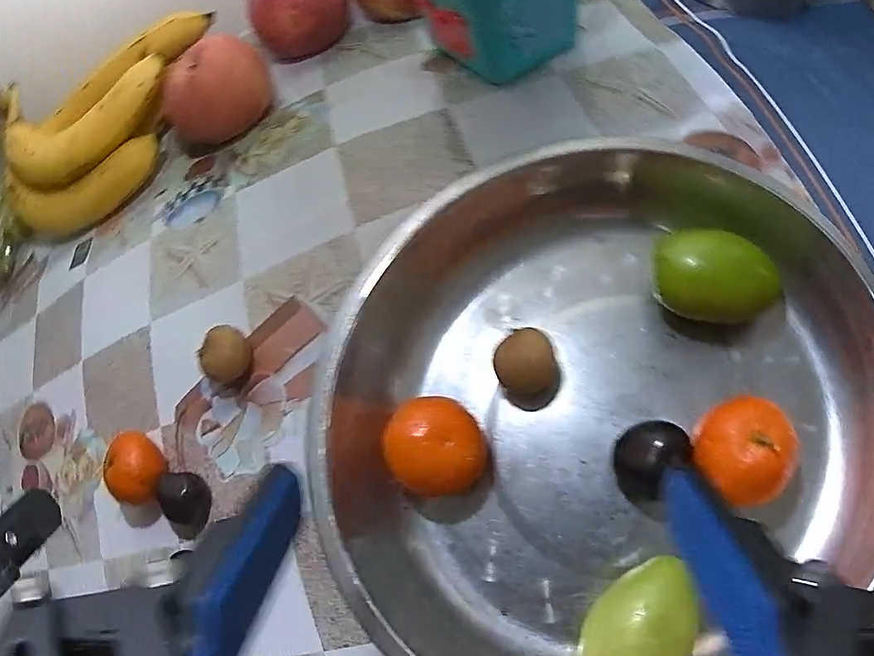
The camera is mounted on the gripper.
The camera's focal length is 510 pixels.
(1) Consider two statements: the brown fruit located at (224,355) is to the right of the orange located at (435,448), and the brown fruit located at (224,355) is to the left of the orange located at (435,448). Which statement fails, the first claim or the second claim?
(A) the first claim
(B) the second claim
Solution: (A) the first claim
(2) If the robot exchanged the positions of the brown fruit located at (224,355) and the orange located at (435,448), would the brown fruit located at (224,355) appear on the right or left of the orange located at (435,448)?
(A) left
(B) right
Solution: (B) right
